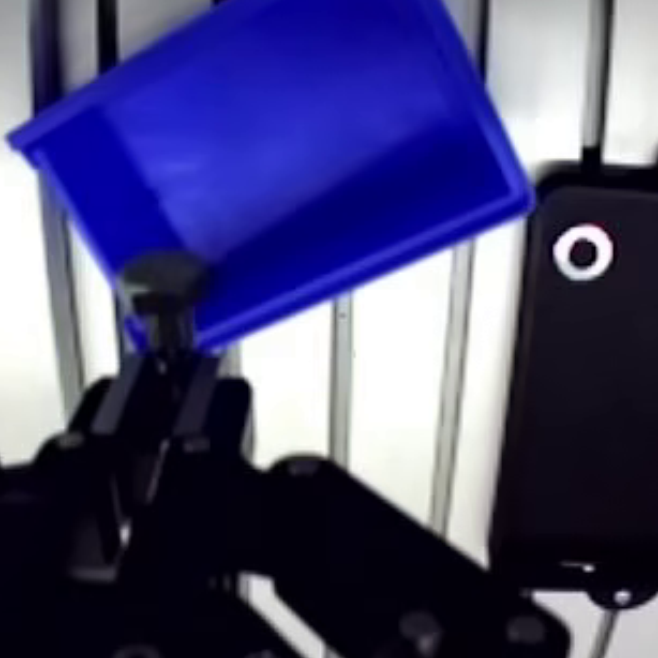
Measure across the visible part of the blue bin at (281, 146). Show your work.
Actual size ≈ 10.1 cm
Edge pixels: (199, 18), (341, 292)
Apparent size = √((341 − 199)² + (292 − 18)²) = 309 px
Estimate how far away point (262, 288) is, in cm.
29.7
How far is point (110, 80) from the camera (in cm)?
25.7
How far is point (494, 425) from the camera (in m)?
0.365
